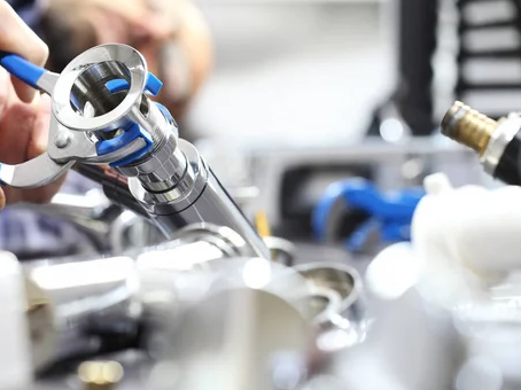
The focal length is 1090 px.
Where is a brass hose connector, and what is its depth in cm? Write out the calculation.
Pixel: (468, 126)
Endpoints: (444, 115), (489, 138)
Size in pixels = √((489 − 444)² + (138 − 115)²) = 51 px
Physical size ≈ 3.4 cm
Depth = focal length × physical size / size in pixels = 1090 × 3.4 / 51 = 72.7 cm
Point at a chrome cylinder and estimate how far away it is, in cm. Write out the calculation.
Pixel: (194, 200)
Endpoints: (123, 171), (269, 250)
Size in pixels = √((269 − 123)² + (250 − 171)²) = 166 px
Physical size ≈ 10.5 cm
Depth = focal length × physical size / size in pixels = 1090 × 10.5 / 166 = 68.9 cm
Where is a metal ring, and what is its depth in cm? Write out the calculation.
Pixel: (83, 65)
Endpoints: (57, 119), (141, 55)
Size in pixels = √((141 − 57)² + (119 − 55)²) = 106 px
Physical size ≈ 6.0 cm
Depth = focal length × physical size / size in pixels = 1090 × 6.0 / 106 = 61.7 cm
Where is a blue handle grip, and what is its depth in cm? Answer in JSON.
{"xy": [18, 67], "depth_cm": 70.5}
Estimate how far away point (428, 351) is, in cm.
56.3
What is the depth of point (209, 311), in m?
0.545
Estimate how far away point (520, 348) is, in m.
0.594
